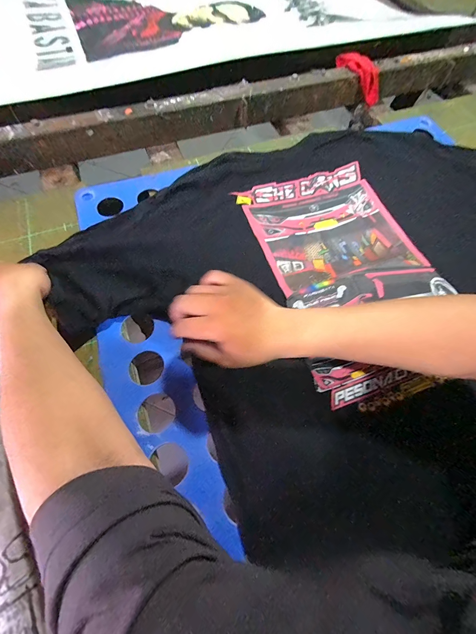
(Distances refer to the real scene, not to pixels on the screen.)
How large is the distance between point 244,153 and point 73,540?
21.81 inches

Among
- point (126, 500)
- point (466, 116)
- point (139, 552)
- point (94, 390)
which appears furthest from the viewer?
point (466, 116)

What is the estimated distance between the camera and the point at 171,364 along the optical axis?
322 mm

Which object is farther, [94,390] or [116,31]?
[116,31]

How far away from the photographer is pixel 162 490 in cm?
17.2

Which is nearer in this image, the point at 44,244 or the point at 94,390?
the point at 94,390

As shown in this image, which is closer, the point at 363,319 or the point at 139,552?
the point at 139,552

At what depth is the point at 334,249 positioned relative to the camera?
1.300ft

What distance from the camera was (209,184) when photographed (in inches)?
17.40

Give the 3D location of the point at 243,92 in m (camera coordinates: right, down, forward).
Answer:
(0.010, -0.419, 0.508)

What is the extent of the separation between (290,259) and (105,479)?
322 millimetres

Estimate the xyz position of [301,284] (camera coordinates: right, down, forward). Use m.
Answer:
(0.086, -0.043, 0.364)

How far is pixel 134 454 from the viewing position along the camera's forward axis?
19.6 cm

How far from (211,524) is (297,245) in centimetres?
34.6

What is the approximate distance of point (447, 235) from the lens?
1.456 feet

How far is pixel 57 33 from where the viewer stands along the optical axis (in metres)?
0.66

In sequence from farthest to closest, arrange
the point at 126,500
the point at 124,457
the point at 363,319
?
1. the point at 363,319
2. the point at 124,457
3. the point at 126,500

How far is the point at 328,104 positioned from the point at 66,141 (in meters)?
0.54

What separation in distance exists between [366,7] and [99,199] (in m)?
1.12

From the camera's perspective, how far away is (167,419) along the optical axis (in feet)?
0.97

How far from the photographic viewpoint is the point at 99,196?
0.43 m

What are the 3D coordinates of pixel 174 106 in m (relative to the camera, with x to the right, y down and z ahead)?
(-0.113, -0.376, 0.485)

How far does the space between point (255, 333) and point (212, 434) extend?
129mm
